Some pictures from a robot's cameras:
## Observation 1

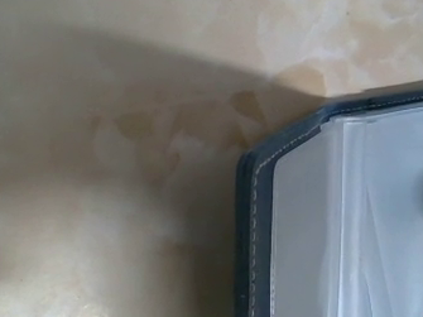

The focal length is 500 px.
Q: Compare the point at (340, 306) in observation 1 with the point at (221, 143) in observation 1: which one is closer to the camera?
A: The point at (221, 143) in observation 1
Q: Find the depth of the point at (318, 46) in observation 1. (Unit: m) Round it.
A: 0.16 meters
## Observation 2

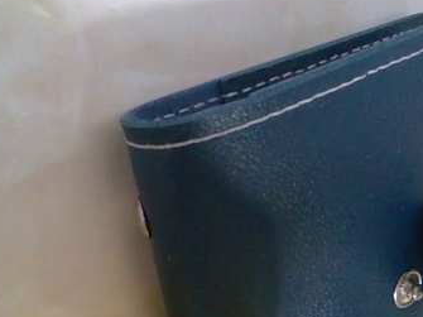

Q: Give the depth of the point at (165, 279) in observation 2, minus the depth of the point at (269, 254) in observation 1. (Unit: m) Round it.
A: -0.03 meters
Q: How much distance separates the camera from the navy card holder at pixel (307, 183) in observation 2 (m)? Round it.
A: 0.08 meters
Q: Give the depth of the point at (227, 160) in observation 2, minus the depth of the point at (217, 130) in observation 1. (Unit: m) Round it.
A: -0.07 meters
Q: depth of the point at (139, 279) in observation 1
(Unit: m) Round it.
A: 0.13 meters
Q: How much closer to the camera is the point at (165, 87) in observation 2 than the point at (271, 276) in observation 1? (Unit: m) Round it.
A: 0.03 meters
